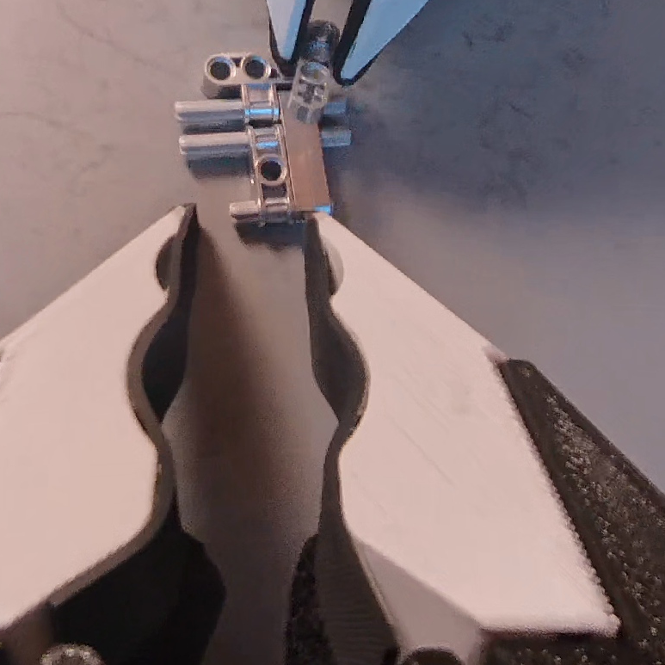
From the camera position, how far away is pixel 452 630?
0.222 ft

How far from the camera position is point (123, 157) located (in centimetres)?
14.9

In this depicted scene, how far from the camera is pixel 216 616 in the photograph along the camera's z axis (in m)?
0.143

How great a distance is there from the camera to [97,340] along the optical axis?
9.6 cm

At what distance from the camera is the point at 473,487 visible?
0.264ft

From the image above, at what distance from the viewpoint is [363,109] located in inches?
6.56

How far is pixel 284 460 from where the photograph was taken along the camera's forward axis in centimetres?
15.1

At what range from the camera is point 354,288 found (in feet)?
0.368

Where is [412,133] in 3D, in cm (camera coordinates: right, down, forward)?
(1.8, -4.9, 16.9)

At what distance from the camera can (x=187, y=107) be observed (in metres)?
0.149
